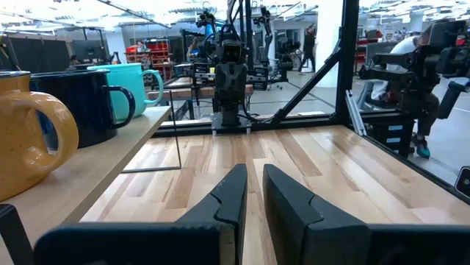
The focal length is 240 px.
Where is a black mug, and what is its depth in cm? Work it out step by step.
Location: (81, 88)
Edges: (64, 71), (116, 133)
Size in the image = √((116 − 64)² + (133 − 71)²) = 81 px
True size ≈ 9.9 cm
Depth = focal length × true size ÷ size in the image = 240 × 9.9 ÷ 81 = 29.3 cm
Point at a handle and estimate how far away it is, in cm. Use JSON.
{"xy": [111, 87], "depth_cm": 31.4}
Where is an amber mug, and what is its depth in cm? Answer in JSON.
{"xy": [28, 162], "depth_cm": 20.0}
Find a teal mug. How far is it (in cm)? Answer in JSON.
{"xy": [125, 76], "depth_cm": 39.6}
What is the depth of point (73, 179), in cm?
22.1
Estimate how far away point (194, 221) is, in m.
0.058
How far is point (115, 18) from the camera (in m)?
4.296
